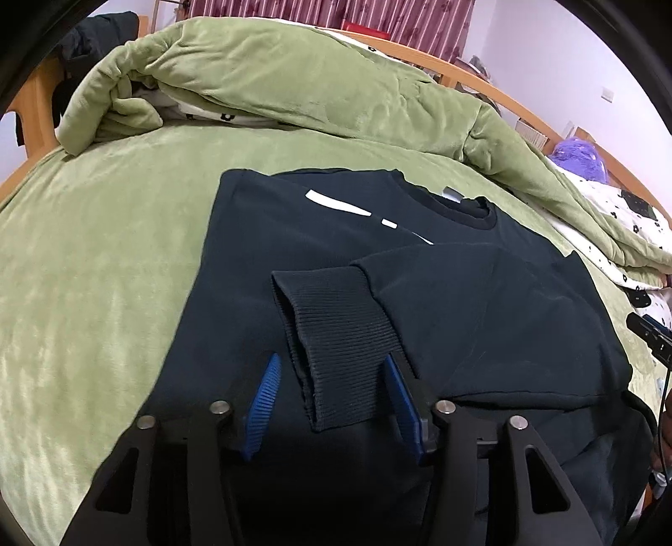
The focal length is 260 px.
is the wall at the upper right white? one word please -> yes
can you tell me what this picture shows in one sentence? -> a dark sweatshirt with one sleeve folded across it lies on a bed with green bedding, with a black gripper with blue pads reaching in from the bottom.
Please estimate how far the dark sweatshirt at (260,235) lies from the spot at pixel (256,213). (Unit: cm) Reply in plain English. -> approx 2.5 cm
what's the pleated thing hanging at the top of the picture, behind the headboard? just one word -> curtain
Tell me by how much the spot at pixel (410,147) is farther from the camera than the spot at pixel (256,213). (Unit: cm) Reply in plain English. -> My estimate is 23.2 cm.
